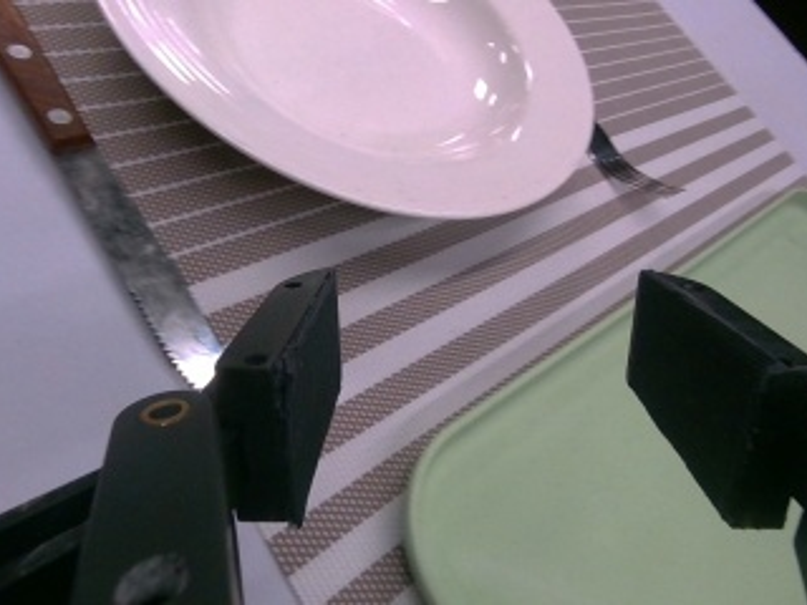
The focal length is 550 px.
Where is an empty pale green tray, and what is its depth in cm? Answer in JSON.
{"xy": [603, 502], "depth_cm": 19.9}
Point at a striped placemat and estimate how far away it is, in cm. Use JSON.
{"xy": [503, 276], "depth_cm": 23.5}
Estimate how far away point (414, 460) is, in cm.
18.0
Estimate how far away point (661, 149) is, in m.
0.34
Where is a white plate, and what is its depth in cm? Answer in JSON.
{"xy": [364, 86], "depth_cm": 24.1}
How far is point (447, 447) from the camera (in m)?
0.18
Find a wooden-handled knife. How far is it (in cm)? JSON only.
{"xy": [87, 162], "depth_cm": 17.8}
